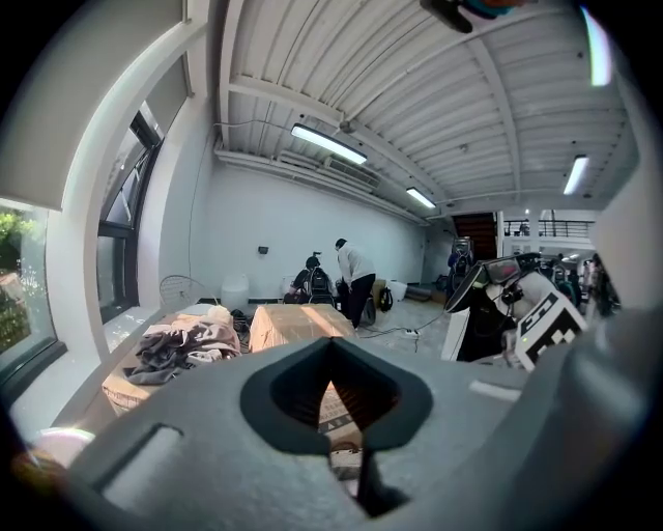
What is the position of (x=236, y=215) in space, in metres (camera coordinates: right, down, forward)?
(-1.756, -0.856, 2.562)

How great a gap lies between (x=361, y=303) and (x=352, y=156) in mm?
2188

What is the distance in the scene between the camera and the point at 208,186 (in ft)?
6.947

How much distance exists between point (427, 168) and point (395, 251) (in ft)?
9.310

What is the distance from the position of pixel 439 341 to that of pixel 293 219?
139.16 inches

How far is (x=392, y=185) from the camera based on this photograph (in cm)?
342.8

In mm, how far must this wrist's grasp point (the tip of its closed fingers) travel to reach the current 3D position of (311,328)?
792

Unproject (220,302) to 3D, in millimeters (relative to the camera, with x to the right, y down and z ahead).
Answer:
(-2073, 754, 2492)

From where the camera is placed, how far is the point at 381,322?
2.731m

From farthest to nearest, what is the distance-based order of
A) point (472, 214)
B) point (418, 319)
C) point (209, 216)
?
point (472, 214) > point (418, 319) > point (209, 216)

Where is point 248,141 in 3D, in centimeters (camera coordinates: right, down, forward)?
(-151.2, -216.4, 220.6)

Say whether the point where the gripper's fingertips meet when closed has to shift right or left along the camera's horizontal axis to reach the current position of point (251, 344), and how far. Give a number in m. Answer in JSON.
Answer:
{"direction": "left", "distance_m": 0.473}

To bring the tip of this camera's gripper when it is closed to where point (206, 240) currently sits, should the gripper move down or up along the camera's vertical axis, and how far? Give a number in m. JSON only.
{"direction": "up", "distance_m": 0.432}

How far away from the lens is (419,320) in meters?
2.866

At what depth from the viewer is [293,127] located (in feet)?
5.240

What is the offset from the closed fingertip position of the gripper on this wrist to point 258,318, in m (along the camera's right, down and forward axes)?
(-0.428, 0.274, 0.707)

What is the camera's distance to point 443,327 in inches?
103.30

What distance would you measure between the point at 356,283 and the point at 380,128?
7.451ft

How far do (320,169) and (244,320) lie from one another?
2898 mm

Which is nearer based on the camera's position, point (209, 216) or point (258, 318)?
point (258, 318)

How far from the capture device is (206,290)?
235.4 centimetres

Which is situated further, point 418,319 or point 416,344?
point 418,319

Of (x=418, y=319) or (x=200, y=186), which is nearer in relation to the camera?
(x=200, y=186)

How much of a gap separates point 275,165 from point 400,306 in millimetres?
4159

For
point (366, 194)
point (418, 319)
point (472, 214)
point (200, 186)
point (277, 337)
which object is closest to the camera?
point (277, 337)

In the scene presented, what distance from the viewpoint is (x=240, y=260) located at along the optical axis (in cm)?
266.7

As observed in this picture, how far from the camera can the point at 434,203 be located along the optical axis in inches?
129.68
